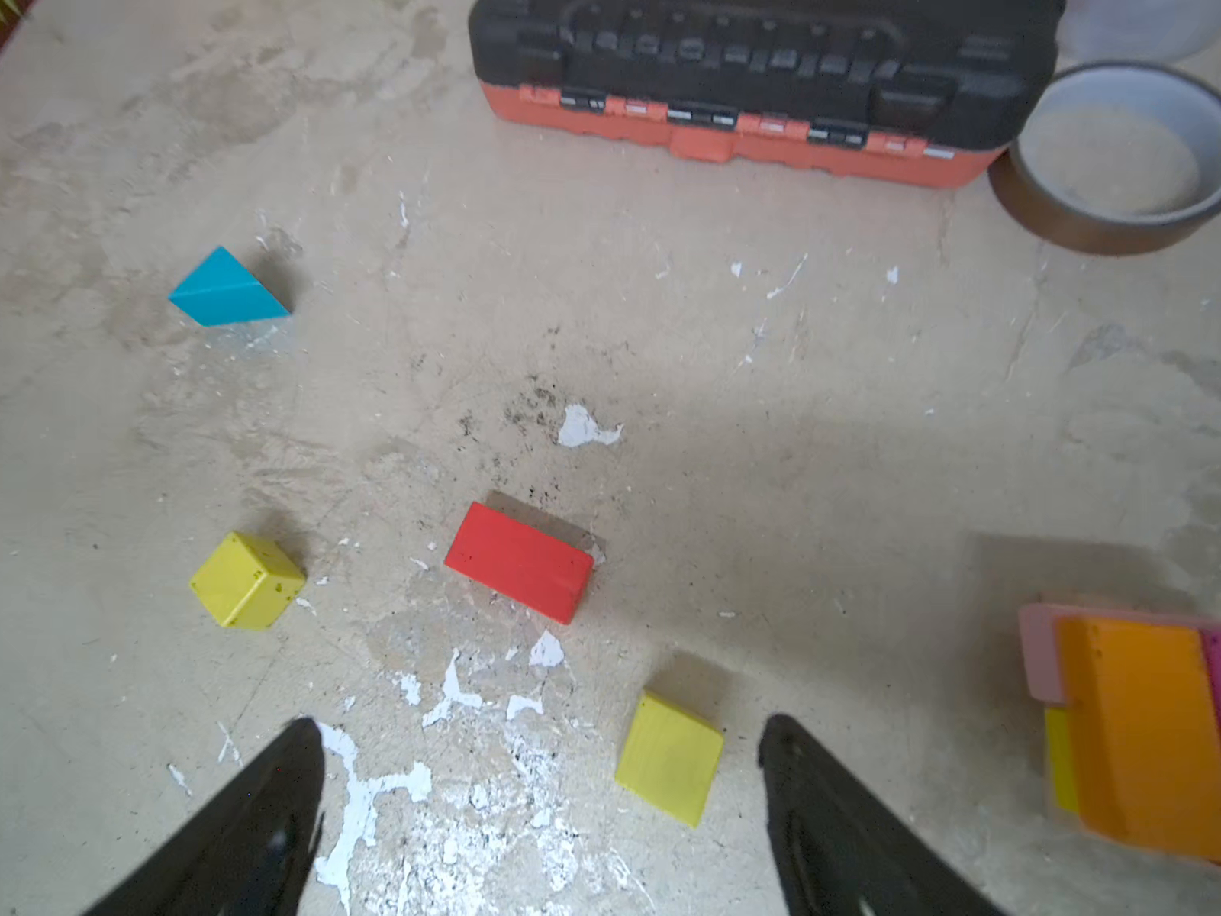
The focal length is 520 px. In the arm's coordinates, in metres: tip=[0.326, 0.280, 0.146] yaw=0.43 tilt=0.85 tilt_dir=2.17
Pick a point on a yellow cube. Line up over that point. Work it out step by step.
Yellow cube: at (248, 581)
Where the gripper would land: (592, 701)
Gap right in the image ≈ -0.146 m
Gap up in the image ≈ 0.046 m
Image right, in the arm's axes = (cos(yaw), sin(yaw)) = (cos(0.43), sin(0.43)) = (0.909, 0.417)
Image up, in the arm's axes = (-sin(yaw), cos(yaw)) = (-0.417, 0.909)
Move = gap right * image right + gap up * image up = -0.146 * (0.909, 0.417) + 0.046 * (-0.417, 0.909) = (-0.152, -0.019) m
New position = tip + move = (0.326, 0.280) + (-0.152, -0.019) = (0.174, 0.261) m
Length of the move = sqrt((-0.152)^2 + (-0.019)^2) = 0.153 m
Already lined up (within 0.02 m)? 0.153 >= 0.02, so no
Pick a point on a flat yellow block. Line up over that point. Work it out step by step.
Flat yellow block: at (670, 758)
Where the gripper would land: (592, 701)
Gap right in the image ≈ 0.028 m
Gap up in the image ≈ -0.015 m
Image right, in the arm's axes = (cos(yaw), sin(yaw)) = (cos(0.43), sin(0.43)) = (0.909, 0.417)
Image up, in the arm's axes = (-sin(yaw), cos(yaw)) = (-0.417, 0.909)
Move = gap right * image right + gap up * image up = 0.028 * (0.909, 0.417) + (-0.015) * (-0.417, 0.909) = (0.032, -0.002) m
New position = tip + move = (0.326, 0.280) + (0.032, -0.002) = (0.358, 0.278) m
Length of the move = sqrt(0.032^2 + (-0.002)^2) = 0.032 m
Already lined up (within 0.02 m)? 0.032 >= 0.02, so no
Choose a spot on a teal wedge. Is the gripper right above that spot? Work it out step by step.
Teal wedge: at (229, 288)
Where the gripper would land: (592, 701)
Gap right in the image ≈ -0.185 m
Gap up in the image ≈ 0.193 m
Image right, in the arm's axes = (cos(yaw), sin(yaw)) = (cos(0.43), sin(0.43)) = (0.909, 0.417)
Image up, in the arm's axes = (-sin(yaw), cos(yaw)) = (-0.417, 0.909)
Move = gap right * image right + gap up * image up = -0.185 * (0.909, 0.417) + 0.193 * (-0.417, 0.909) = (-0.249, 0.098) m
New position = tip + move = (0.326, 0.280) + (-0.249, 0.098) = (0.077, 0.378) m
Length of the move = sqrt((-0.249)^2 + 0.098^2) = 0.268 m
Lined up (within 0.02 m)? 0.268 >= 0.02, so no
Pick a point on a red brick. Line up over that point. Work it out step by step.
Red brick: at (519, 562)
Where the gripper would land: (592, 701)
Gap right in the image ≈ -0.028 m
Gap up in the image ≈ 0.052 m
Image right, in the arm's axes = (cos(yaw), sin(yaw)) = (cos(0.43), sin(0.43)) = (0.909, 0.417)
Image up, in the arm's axes = (-sin(yaw), cos(yaw)) = (-0.417, 0.909)
Move = gap right * image right + gap up * image up = -0.028 * (0.909, 0.417) + 0.052 * (-0.417, 0.909) = (-0.047, 0.036) m
New position = tip + move = (0.326, 0.280) + (-0.047, 0.036) = (0.279, 0.316) m
Length of the move = sqrt((-0.047)^2 + 0.036^2) = 0.059 m
Already lined up (within 0.02 m)? 0.059 >= 0.02, so no
